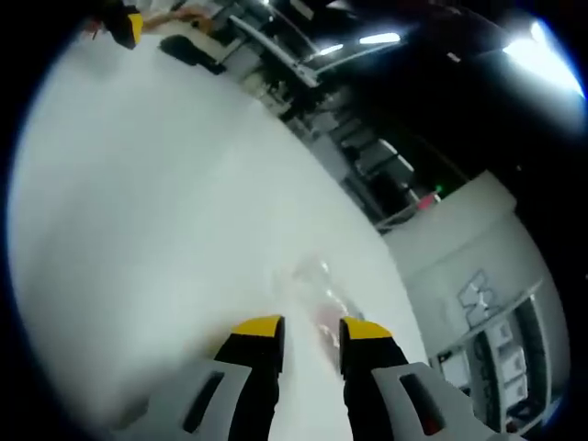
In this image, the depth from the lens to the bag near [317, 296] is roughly 18.8 centimetres.
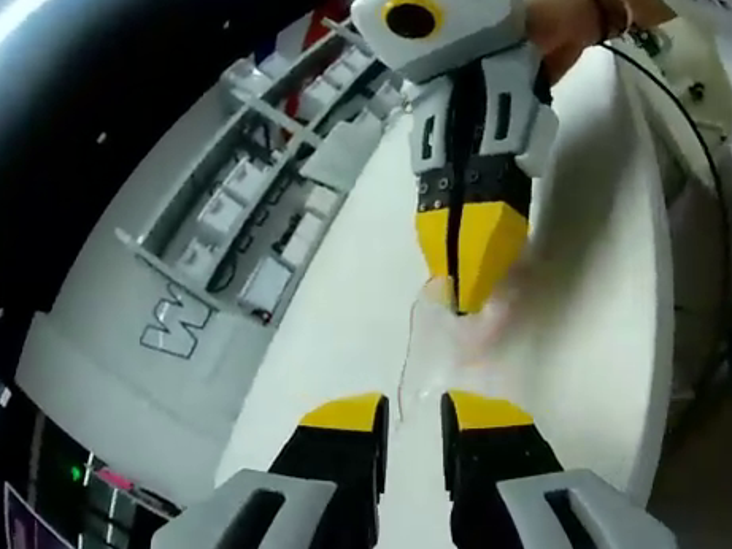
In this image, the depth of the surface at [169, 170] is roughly 278.4 centimetres.
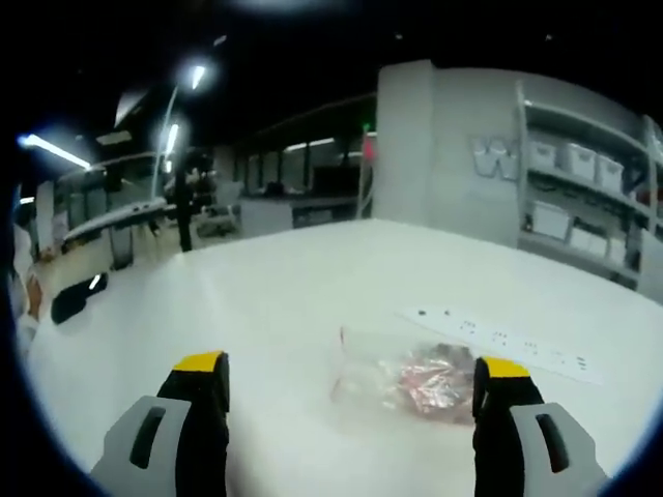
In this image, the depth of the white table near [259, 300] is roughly 26.7 centimetres.
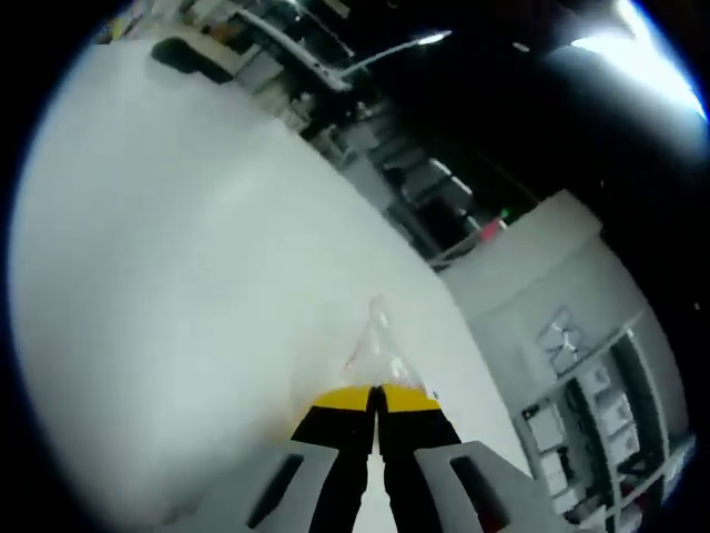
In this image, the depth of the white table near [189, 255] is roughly 9.5 centimetres.
